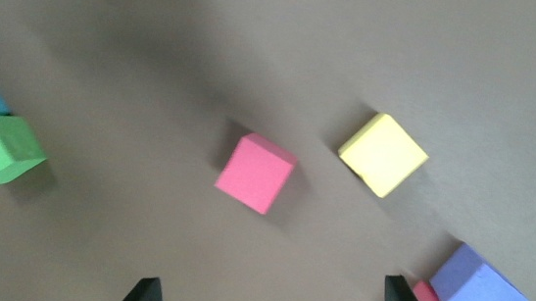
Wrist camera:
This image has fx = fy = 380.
Going sideways from the left border of the picture to the yellow foam cube at [380, 153], would the path cross the green block at [13, 151]'s horizontal position? yes
If the robot's rightward approach in the camera view was meant to end in line with the blue block at [471, 290], which error did it make, overshot or stopped short? stopped short
If you read the image row by row starting at the top edge, which of the yellow foam cube at [380, 153] or the blue block at [471, 290] comes up first? the yellow foam cube
Poking the blue block at [471, 290] so it drifts toward the yellow foam cube at [380, 153]: left or right side, as the camera sees it? right
If the screen darkens row by row starting at the top, which of the blue block at [471, 290] or the yellow foam cube at [380, 153] goes dark first? the yellow foam cube
Scanning the image from left to right, would you reach the green block at [13, 151] after or before the gripper? before
